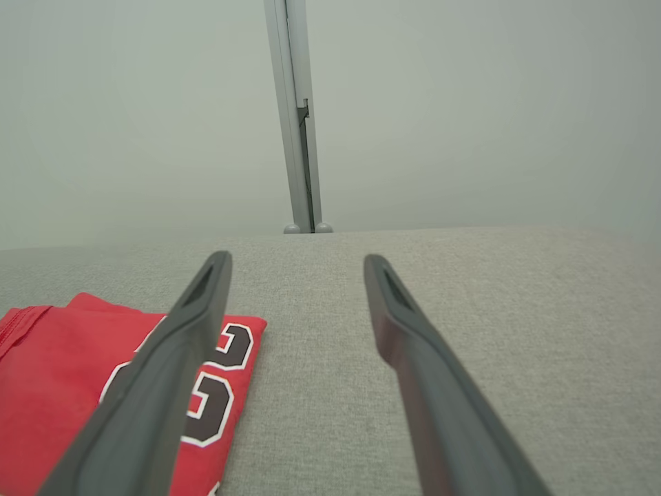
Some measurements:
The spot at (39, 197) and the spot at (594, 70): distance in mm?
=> 1179 mm
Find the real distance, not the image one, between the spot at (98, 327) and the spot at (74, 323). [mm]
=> 22 mm
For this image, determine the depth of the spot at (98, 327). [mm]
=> 234 mm
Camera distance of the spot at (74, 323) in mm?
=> 236 mm
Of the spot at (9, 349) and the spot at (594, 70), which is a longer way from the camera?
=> The spot at (594, 70)
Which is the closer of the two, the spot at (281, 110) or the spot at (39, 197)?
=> The spot at (281, 110)
